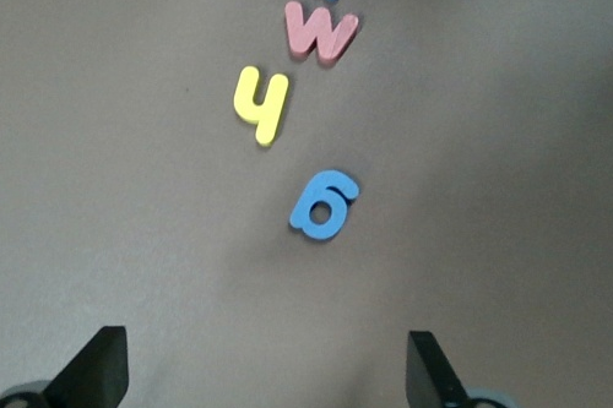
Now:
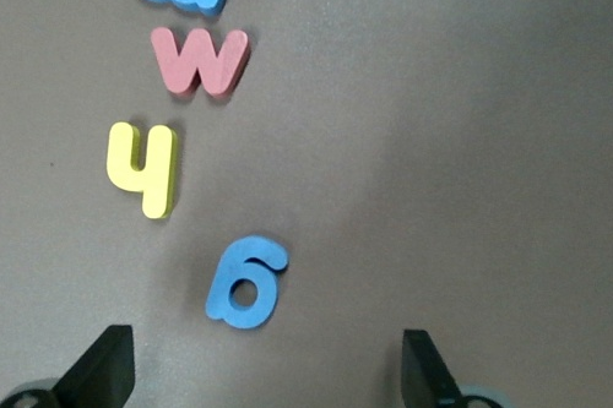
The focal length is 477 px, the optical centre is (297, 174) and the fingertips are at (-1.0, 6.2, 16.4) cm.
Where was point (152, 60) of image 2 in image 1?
[280, 24]
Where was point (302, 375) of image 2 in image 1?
[352, 283]
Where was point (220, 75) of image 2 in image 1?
[332, 45]
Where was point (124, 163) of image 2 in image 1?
[248, 98]
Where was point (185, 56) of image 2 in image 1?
[308, 27]
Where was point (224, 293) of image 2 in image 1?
[306, 209]
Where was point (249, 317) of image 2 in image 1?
[321, 231]
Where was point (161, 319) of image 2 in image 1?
[251, 221]
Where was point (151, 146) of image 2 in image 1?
[271, 89]
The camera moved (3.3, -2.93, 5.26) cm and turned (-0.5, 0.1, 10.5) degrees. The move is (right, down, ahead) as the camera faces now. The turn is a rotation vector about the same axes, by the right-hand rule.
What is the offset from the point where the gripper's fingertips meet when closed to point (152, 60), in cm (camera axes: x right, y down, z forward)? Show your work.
In image 1: (280, 24)
Lens distortion: small
Corrected for the turn = (280, 24) rotated by (0.5, -0.1, -10.5) degrees = (252, 25)
Shift in x = 252 - 152 = 100 px
Pixels from centre = 252 - 297 = -45 px
Depth = (focal length · move right - pixels from centre · move ahead) / shift = (477 · 3.3 - (-45) · 5.26) / 100 = (1574.1 - (-236.7)) / 100 = 1810.8 / 100 = 18.1 cm
Right of the camera = (x - centre x) · depth / focal length = (152 - 297) · 18.1 / 477 = -5.5 cm
Down from the camera = (y - centre y) · depth / focal length = (60 - 174) · 18.1 / 477 = -4.3 cm
Offset = (right, down, depth) - fingertips = (-5.5, -4.3, 18.1) - (-1.0, 6.2, 16.4) = (-4.5, -10.5, 1.7) cm
Between the fingers? no
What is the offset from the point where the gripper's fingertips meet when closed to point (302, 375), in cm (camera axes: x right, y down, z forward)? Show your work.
In image 1: (352, 283)
Lens distortion: small
Corrected for the turn = (352, 283) rotated by (0.5, -0.1, -10.5) degrees = (370, 267)
Shift in y = 267 - 375 = -108 px
Pixels from centre = 267 - 174 = 93 px
Depth = (focal length · move down - pixels from centre · move ahead) / shift = (477 · (-2.93) - 93 · 5.26) / (-108) = (-1397.61 - 489.18) / (-108) = -1886.79 / (-108) = 17.5 cm
Right of the camera = (x - centre x) · depth / focal length = (302 - 297) · 17.5 / 477 = 0.2 cm
Down from the camera = (y - centre y) · depth / focal length = (375 - 174) · 17.5 / 477 = 7.4 cm
Offset = (right, down, depth) - fingertips = (0.2, 7.4, 17.5) - (-1.0, 6.2, 16.4) = (1.2, 1.2, 1.1) cm
Between the fingers? maybe
